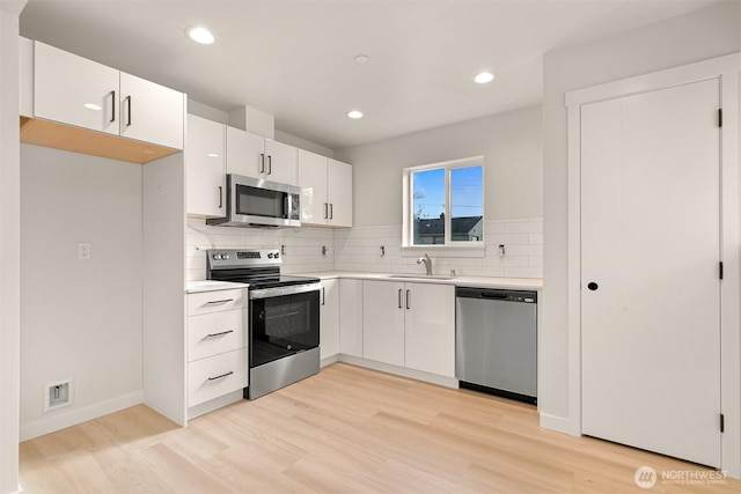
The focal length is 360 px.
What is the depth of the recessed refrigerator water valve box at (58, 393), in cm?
231.6
